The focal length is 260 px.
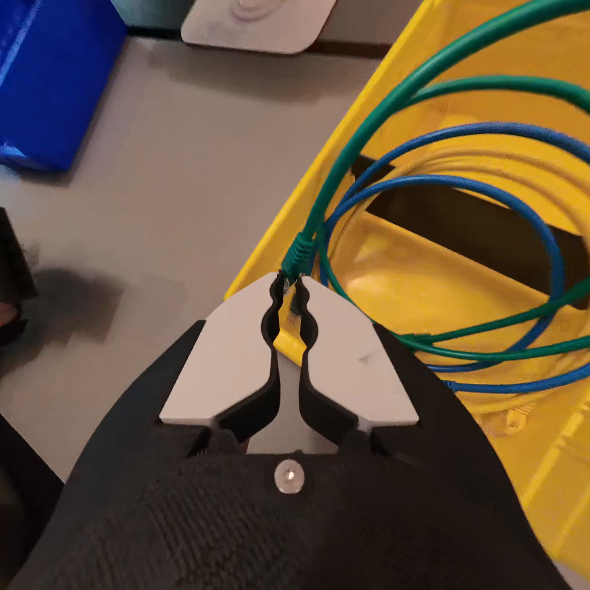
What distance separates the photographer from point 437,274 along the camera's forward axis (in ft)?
0.752

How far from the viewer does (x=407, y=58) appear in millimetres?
185

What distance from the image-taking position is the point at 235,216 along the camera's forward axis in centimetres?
30.1

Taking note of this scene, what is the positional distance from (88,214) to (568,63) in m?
0.520

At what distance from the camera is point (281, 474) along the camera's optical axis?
0.051 metres

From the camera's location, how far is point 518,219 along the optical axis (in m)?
0.155

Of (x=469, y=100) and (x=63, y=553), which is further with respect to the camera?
(x=469, y=100)

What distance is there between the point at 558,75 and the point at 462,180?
0.488ft

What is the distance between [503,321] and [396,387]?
5.56 inches

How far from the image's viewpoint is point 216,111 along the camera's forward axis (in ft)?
1.122

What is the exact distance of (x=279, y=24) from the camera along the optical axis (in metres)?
0.339

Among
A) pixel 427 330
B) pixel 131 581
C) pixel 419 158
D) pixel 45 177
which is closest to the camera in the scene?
pixel 131 581

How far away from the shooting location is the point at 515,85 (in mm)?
108

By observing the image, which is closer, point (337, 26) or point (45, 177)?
point (337, 26)

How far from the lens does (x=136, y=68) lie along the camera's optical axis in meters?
0.406

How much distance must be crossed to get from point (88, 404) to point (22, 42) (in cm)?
44.5

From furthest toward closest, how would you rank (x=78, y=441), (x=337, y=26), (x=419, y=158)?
1. (x=337, y=26)
2. (x=78, y=441)
3. (x=419, y=158)

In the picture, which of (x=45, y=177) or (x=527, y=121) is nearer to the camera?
(x=527, y=121)

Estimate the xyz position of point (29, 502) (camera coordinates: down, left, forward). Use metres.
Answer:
(0.267, 0.341, 0.326)

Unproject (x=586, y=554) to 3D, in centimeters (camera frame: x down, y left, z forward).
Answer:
(10.9, -12.2, 11.2)

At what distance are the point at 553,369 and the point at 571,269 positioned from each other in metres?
0.061

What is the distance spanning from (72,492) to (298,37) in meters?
0.457

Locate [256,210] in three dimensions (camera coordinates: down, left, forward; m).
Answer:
(-0.096, 0.045, 0.295)
